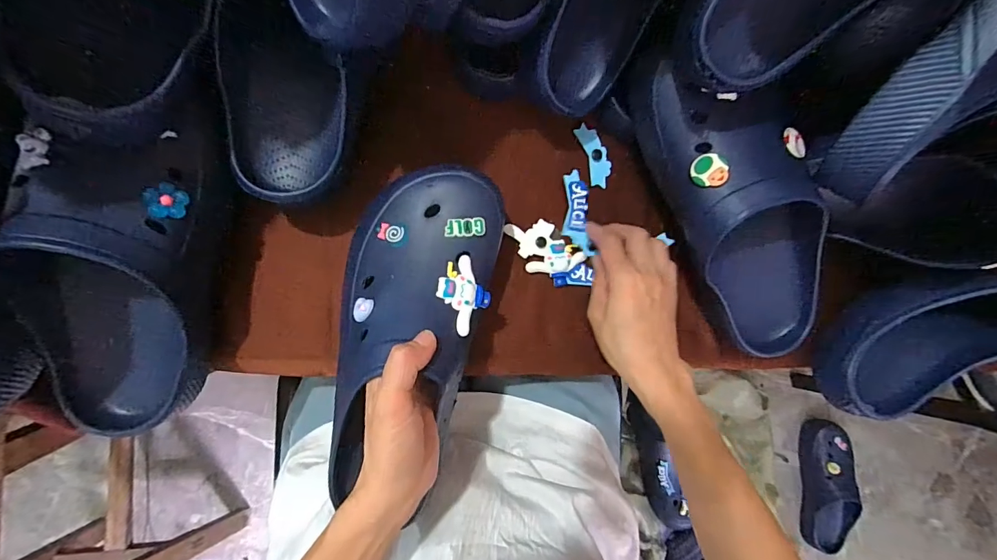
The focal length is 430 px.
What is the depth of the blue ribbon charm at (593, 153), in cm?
41.9
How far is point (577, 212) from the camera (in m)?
0.408
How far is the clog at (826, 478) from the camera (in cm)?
104.6
